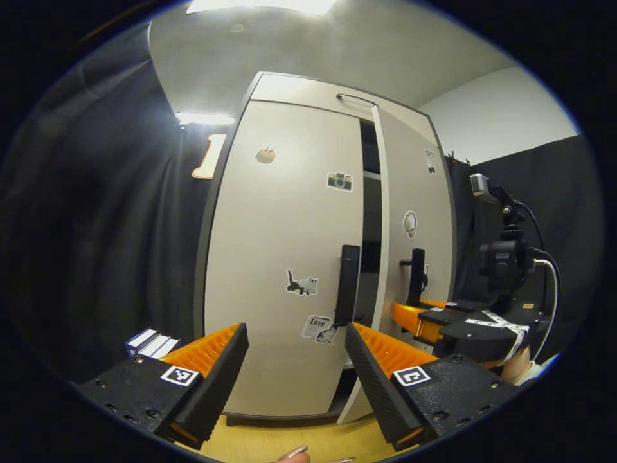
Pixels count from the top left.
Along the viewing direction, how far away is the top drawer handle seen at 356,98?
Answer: 41.1 cm
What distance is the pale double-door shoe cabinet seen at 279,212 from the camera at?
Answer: 32.2 cm
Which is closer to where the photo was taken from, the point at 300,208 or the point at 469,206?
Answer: the point at 300,208
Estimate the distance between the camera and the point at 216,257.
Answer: 28.8 cm
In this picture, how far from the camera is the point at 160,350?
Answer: 32.6 cm
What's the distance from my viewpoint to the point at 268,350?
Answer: 28.4 cm
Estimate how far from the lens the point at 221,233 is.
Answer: 29.5 cm
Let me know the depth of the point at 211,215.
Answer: 29.2 cm
